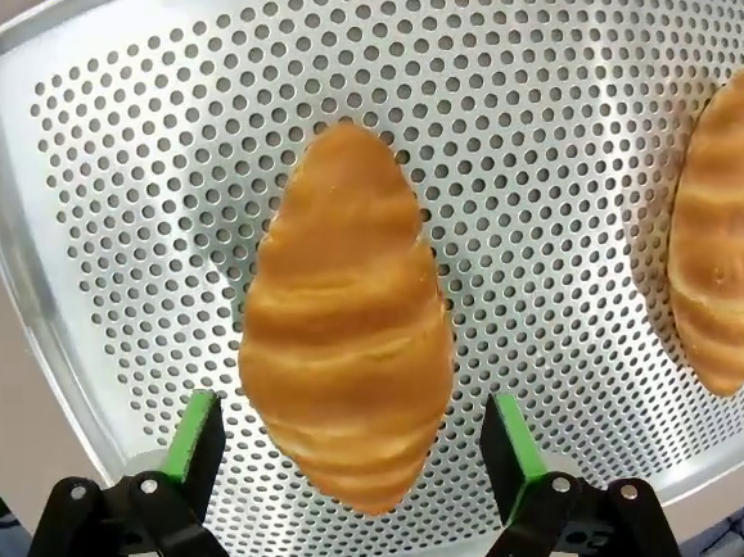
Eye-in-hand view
<question>How wide is the bread at (345, 359) where the fingers would close on it? Tell me briefly.</question>
<answer>The bread at (345, 359) is roughly 6 centimeters across.</answer>
<question>What's the as-the-crow-flies distance from the perforated metal tray at (141, 113) to the bread at (345, 359)? Use a full sentence.</question>
<answer>From the perforated metal tray at (141, 113) to the bread at (345, 359) it is 10 centimeters.</answer>
<question>Can you tell how far the perforated metal tray is from the camera? Use a full sentence.</question>
<answer>The camera depth at the perforated metal tray is 14 centimeters.</answer>
